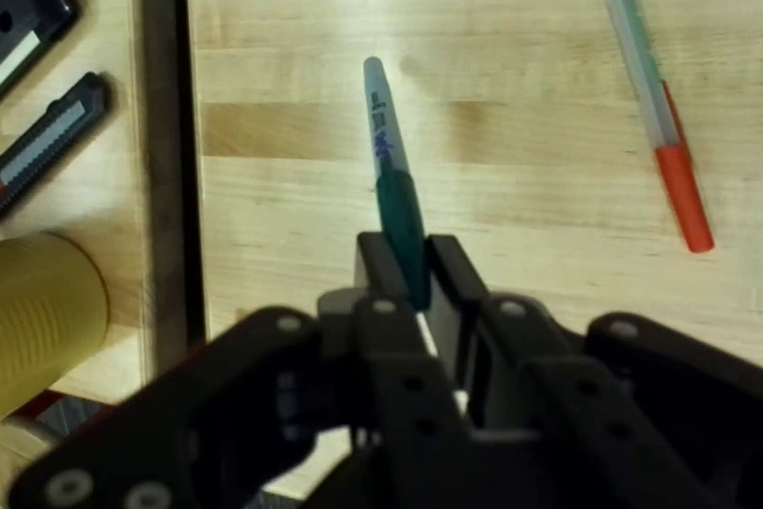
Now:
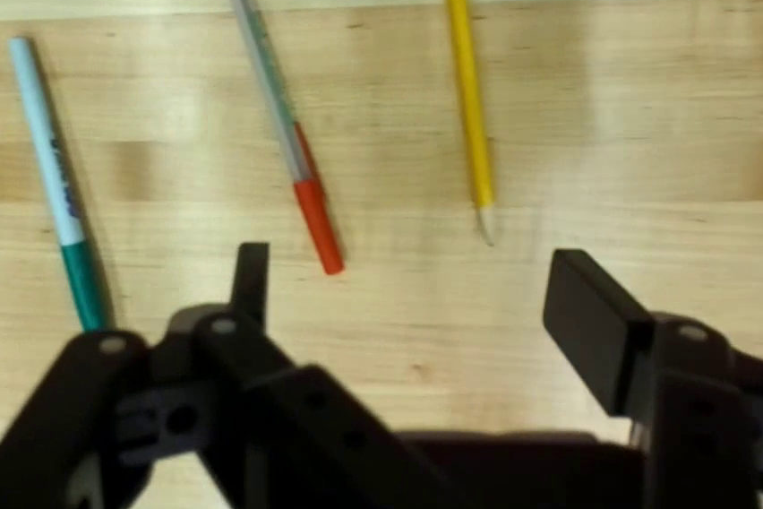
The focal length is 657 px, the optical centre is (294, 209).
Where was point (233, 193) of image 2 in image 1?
[575, 157]
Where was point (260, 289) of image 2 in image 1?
on the gripper
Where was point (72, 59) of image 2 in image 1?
[408, 18]
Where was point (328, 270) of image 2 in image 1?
[692, 246]
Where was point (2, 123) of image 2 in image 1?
[333, 83]
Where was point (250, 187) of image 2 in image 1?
[596, 152]
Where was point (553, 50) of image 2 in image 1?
out of view
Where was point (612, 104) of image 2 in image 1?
out of view
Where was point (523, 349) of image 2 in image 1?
out of view
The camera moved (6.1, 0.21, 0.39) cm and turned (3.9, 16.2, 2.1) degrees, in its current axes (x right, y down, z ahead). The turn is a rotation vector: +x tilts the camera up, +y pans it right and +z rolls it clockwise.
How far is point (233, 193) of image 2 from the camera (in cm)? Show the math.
Same point in image 1: (575, 157)
Lens distortion: small
Without the rotation = (575, 157) rotated by (-3.9, -16.2, -2.1) degrees = (372, 198)
Disparity in x = 372 - 233 = 139 px
Pixels from centre = 372 - 294 = 78 px
Depth = (focal length * move right - pixels from centre * move ahead) / disparity = (657 * 6.1 - 78 * 0.39) / 139 = (4007.7 - 30.42) / 139 = 3977.28 / 139 = 28.6 cm
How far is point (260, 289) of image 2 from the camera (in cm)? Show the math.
Same point in image 1: it moves with the camera, so can't triangulate
Estimated depth ≈ 13.7 cm
